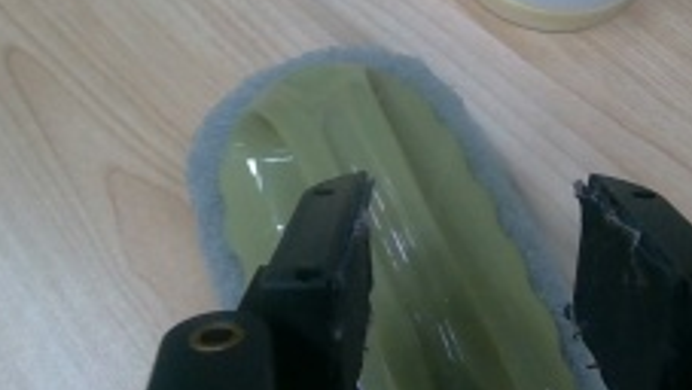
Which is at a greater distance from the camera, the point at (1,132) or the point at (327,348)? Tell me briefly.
The more distant is the point at (1,132).
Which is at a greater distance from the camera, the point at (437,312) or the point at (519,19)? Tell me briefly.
The more distant is the point at (519,19).
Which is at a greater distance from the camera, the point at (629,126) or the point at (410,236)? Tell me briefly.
The more distant is the point at (629,126).
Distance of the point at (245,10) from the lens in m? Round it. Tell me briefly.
About 0.22 m from the camera.
